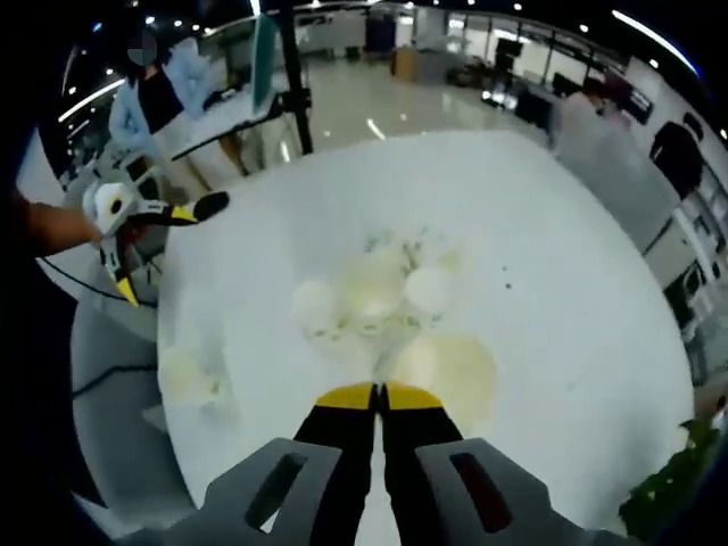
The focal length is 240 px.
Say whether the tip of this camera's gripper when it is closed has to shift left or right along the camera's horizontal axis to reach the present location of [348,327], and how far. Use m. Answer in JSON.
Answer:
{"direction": "left", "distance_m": 0.041}

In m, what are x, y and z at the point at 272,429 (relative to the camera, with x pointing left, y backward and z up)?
(0.129, -0.237, -0.191)

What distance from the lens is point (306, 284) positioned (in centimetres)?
25.1

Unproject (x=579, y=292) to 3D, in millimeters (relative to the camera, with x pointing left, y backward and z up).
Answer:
(-387, -337, -31)

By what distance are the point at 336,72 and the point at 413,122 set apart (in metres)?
3.402

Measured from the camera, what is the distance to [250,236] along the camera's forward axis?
1.308 ft

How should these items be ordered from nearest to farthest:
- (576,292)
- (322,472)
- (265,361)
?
1. (322,472)
2. (265,361)
3. (576,292)

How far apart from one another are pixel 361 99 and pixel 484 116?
1917 millimetres

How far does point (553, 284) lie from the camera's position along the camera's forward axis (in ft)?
1.136

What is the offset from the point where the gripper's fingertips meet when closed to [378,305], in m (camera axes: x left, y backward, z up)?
(0.009, -0.117, 0.026)

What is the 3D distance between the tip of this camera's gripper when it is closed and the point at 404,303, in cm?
11.9

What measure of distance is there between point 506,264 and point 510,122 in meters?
4.011

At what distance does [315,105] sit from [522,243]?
372.3cm

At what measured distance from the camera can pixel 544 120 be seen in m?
2.410

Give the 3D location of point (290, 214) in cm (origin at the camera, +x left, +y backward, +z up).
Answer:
(16.1, -42.6, 11.7)

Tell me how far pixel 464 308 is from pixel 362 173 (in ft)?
1.168

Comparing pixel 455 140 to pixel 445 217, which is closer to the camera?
pixel 445 217

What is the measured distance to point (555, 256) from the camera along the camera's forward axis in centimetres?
38.0

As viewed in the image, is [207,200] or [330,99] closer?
[207,200]

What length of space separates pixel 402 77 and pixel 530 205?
5016 millimetres

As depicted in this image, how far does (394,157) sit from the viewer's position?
53.3 cm

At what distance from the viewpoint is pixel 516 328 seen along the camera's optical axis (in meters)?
0.308

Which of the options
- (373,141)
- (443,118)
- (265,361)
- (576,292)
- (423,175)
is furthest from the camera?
(443,118)

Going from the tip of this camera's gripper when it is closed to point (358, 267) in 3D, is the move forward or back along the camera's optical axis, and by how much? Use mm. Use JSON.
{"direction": "forward", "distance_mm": 134}

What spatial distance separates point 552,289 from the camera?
1.122 ft

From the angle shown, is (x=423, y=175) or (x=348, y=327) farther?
(x=423, y=175)

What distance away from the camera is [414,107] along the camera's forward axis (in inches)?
111.35
